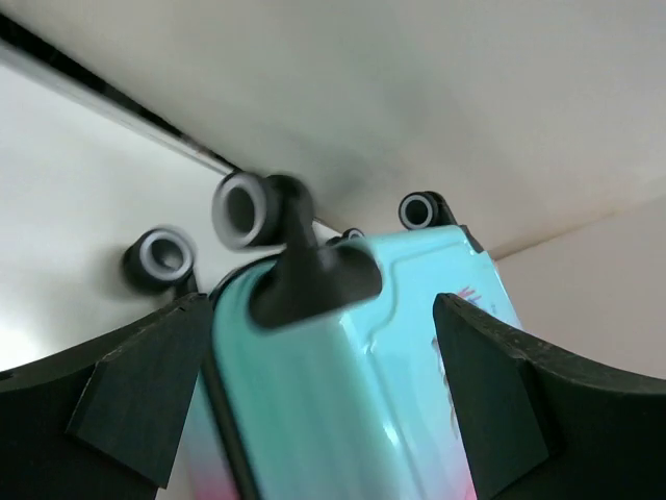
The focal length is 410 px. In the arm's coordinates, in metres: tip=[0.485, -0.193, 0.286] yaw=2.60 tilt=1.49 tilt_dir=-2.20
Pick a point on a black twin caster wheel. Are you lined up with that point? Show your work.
Black twin caster wheel: pixel (158, 265)
Going straight down, the gripper lands at: (54, 405)
Error right in the picture ≈ 0.027 m
Error up in the picture ≈ 0.113 m
Picture right, in the arm's axes = (cos(yaw), sin(yaw)) = (cos(2.60), sin(2.60)) = (-0.857, 0.516)
Picture up, in the arm's axes = (-sin(yaw), cos(yaw)) = (-0.516, -0.857)
Move = error right × picture right + error up × picture up = 0.027 × (-0.857, 0.516) + 0.113 × (-0.516, -0.857) = (-0.081, -0.083) m
Target = tip + move = (0.485, -0.193) + (-0.081, -0.083) = (0.404, -0.276) m
Distance to move = √((-0.081)² + (-0.083)²) = 0.116 m
Lined up (within 0.02 m)? 0.116 ≥ 0.02, so no
